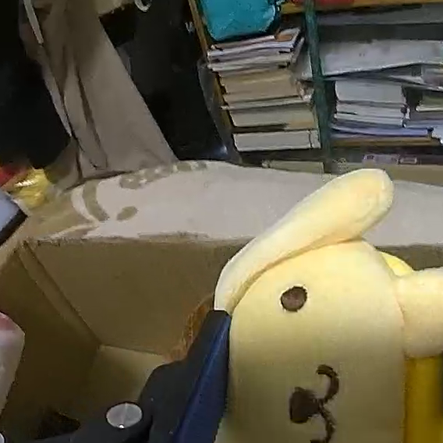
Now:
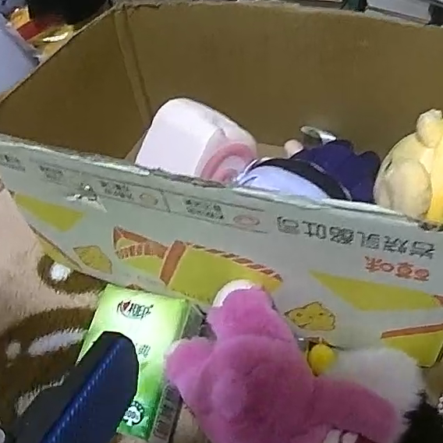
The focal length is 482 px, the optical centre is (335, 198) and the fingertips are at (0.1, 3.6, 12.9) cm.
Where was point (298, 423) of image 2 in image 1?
out of view
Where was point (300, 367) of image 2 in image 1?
out of view
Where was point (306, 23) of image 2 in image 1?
[218, 258]
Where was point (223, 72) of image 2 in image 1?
[152, 300]
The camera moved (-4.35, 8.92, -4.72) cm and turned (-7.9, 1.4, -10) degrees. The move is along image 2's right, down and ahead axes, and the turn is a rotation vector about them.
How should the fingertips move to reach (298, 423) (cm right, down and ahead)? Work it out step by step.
Match in image 1: out of view, so can't triangulate
Depth ≈ 16.6 cm
Right of the camera ≈ -1.4 cm
Down from the camera ≈ 8.4 cm
From the fingertips = (right, down, depth) - fingertips = (-1.4, 8.4, 16.6) - (0.1, 3.6, 12.9) = (-1.5, 4.8, 3.7) cm
Is that point where the fingertips would close? no
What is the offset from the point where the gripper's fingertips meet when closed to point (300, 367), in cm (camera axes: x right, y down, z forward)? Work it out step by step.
Match in image 1: out of view, so can't triangulate
Depth ≈ 17.6 cm
Right of the camera ≈ -1.3 cm
Down from the camera ≈ 6.5 cm
From the fingertips = (right, down, depth) - fingertips = (-1.3, 6.5, 17.6) - (0.1, 3.6, 12.9) = (-1.4, 2.9, 4.7) cm
Is that point where the fingertips would close? no
